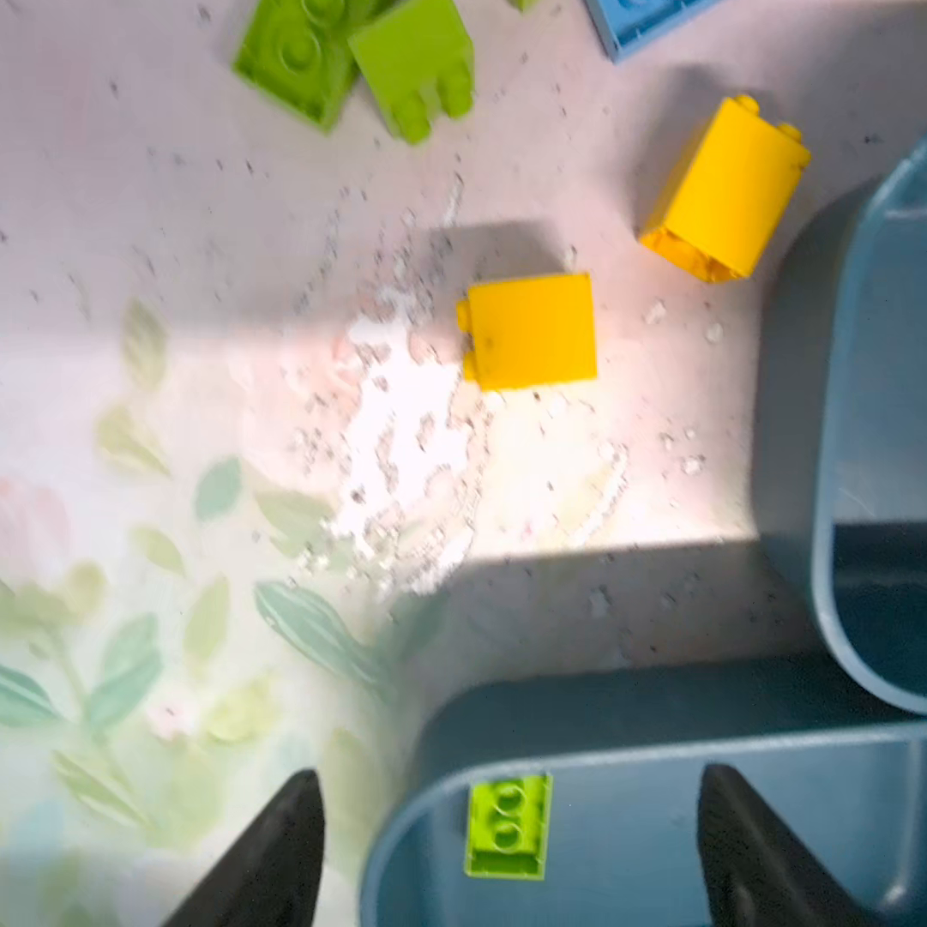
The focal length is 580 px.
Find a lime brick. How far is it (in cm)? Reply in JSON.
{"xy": [507, 825], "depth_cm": 23.1}
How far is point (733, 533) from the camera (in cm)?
23.3
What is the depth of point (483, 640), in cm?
23.8
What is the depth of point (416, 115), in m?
0.185
